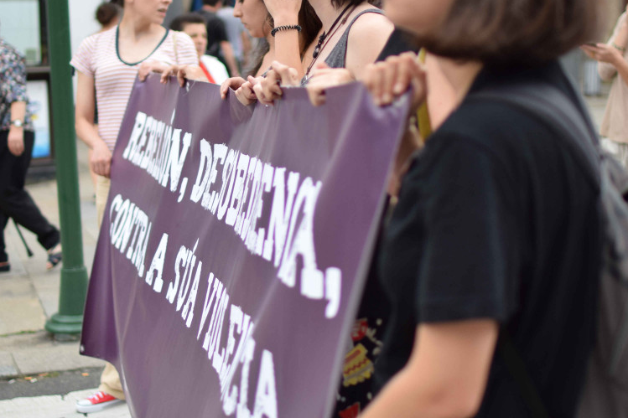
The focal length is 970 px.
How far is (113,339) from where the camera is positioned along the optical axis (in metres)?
3.54

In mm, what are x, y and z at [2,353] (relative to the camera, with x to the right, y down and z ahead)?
(-1795, 830, 5579)

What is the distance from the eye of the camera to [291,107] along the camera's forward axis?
2088 millimetres

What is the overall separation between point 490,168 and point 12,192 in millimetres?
6760

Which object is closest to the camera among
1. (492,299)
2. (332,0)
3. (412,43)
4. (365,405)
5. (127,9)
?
(492,299)

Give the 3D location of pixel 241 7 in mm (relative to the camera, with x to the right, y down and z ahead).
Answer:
(-283, -792, 3813)

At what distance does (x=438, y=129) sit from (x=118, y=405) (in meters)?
3.73

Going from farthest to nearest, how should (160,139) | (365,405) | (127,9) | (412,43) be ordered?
(127,9) → (160,139) → (365,405) → (412,43)

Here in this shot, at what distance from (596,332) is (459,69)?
44 cm

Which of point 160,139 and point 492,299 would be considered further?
point 160,139

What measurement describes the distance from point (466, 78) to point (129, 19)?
379 cm

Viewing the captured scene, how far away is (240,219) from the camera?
2.28 m

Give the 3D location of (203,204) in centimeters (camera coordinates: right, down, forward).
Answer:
(-30, -1, 264)

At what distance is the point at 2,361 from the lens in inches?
213

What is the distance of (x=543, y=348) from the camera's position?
1.39m

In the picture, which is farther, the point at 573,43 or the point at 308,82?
the point at 308,82

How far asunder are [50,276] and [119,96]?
3.03 meters

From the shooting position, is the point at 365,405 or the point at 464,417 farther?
the point at 365,405

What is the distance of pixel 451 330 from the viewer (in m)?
1.30

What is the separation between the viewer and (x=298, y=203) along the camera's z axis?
6.23 feet

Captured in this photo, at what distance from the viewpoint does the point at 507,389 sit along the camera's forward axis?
141 centimetres

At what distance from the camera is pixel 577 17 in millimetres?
1408

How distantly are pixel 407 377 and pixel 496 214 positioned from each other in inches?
10.1
